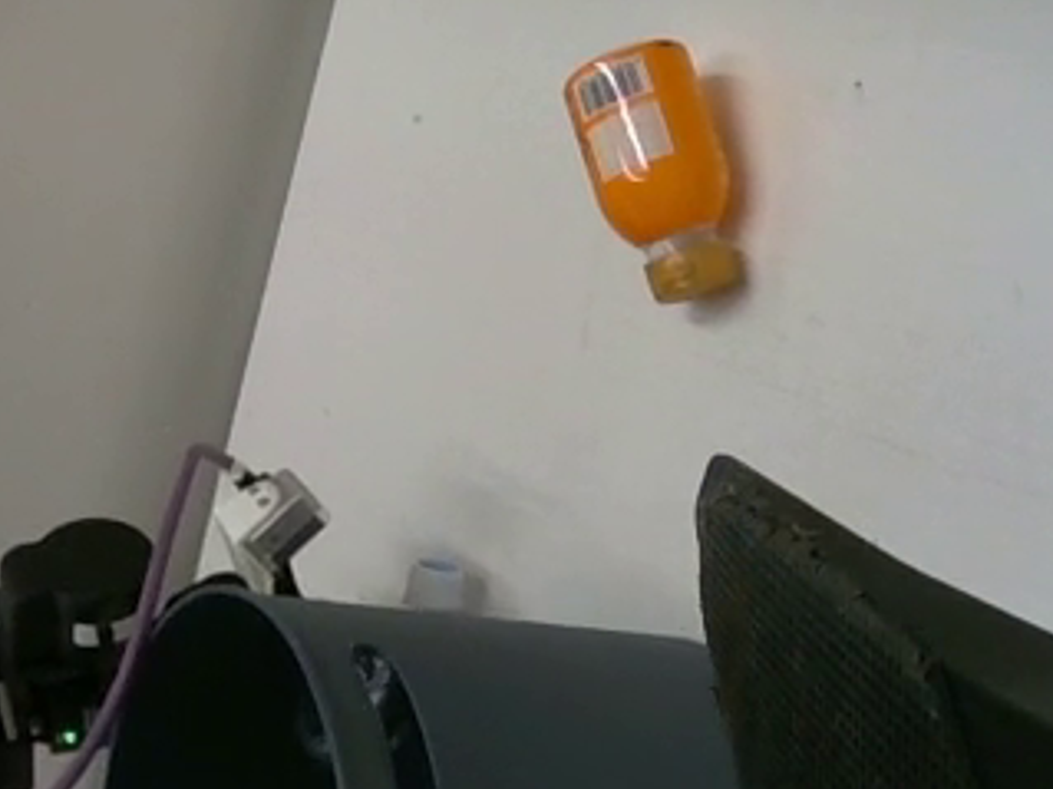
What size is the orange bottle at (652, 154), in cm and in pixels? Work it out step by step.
Physical span ≈ 12.1 cm
Endpoints: (618, 50), (700, 294)
Span in pixels = √((700 - 618)² + (294 - 50)²) = 257 px
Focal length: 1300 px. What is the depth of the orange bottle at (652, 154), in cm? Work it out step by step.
Depth = focal length · physical span / span in pixels = 1300 · 12.1 / 257 = 61.2 cm
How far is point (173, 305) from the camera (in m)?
1.068
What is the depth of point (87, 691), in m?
0.620
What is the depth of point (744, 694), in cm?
12.8
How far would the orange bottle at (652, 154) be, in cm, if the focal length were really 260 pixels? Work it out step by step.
Depth = focal length · physical span / span in pixels = 260 · 12.1 / 257 = 12.2 cm
